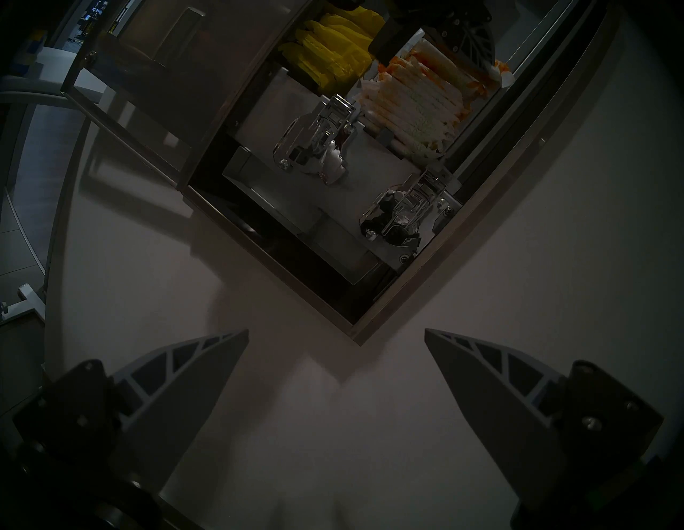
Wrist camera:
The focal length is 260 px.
The depth at the spot at (297, 222) is 31.7 cm.
The depth at the spot at (576, 299) is 30.0 cm.
The depth at the spot at (334, 455) is 41.7 cm.
The depth at the spot at (502, 130) is 25.6 cm.
The depth at the spot at (301, 277) is 30.9 cm.
The depth at the spot at (236, 183) is 30.3 cm.
